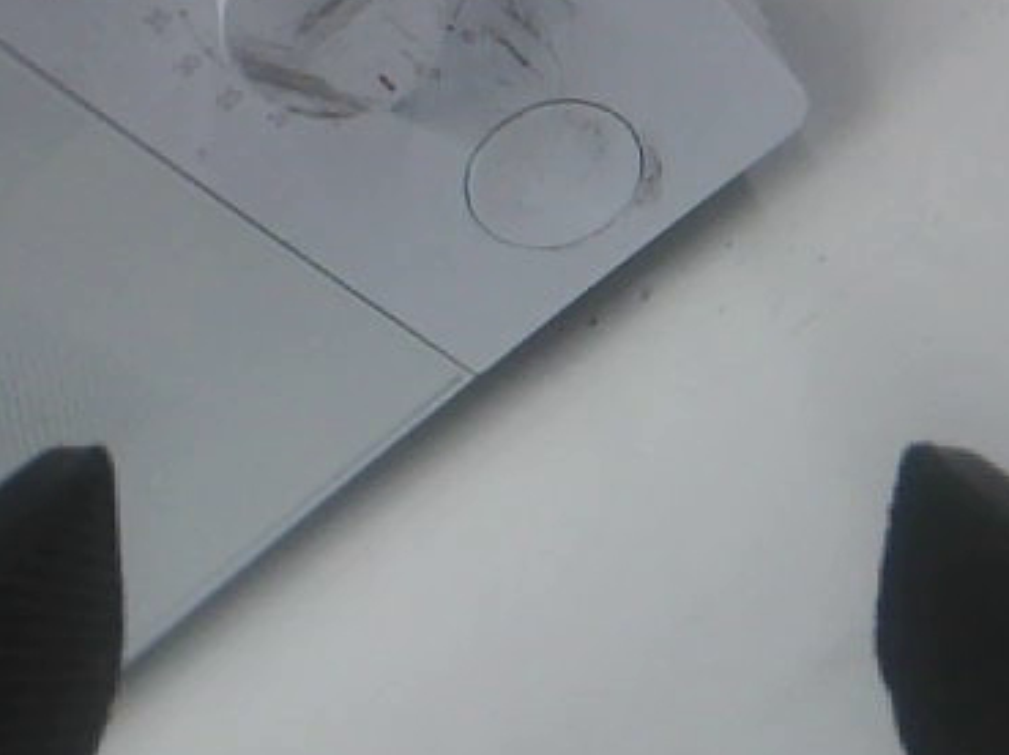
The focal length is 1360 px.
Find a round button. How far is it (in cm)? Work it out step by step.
Location: (556, 173)
Edges: (492, 237), (617, 112)
Span in the image = sqrt((617 - 492)^2 + (237 - 112)^2) = 177 px
Real span ≈ 3.6 cm
Depth = focal length * real span / span in the image = 1360 * 3.6 / 177 = 27.7 cm
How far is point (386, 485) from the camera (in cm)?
32.2
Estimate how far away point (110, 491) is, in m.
0.119
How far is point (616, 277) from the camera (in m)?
0.308
